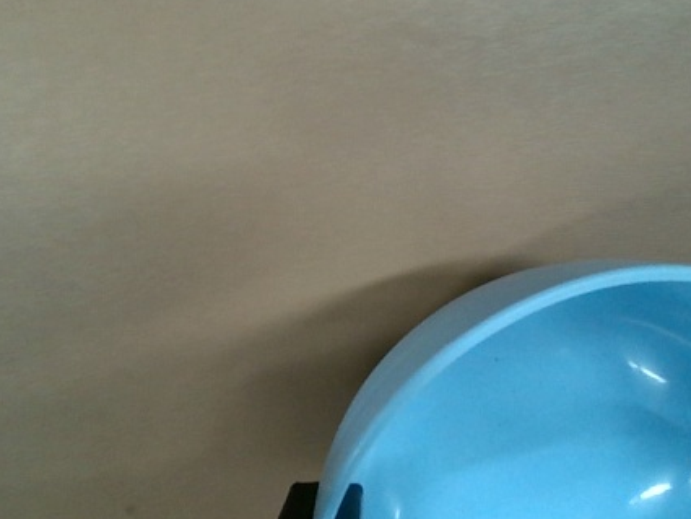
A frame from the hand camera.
Point 334,516 is at a depth of 12.4 centimeters.
Looking through the camera, point 160,462 is about 18.4 centimeters away.
The range from the camera to point 325,410 is 18.4 centimeters.
Along the camera's viewing axis, point 93,358 is 17.6 centimeters out.
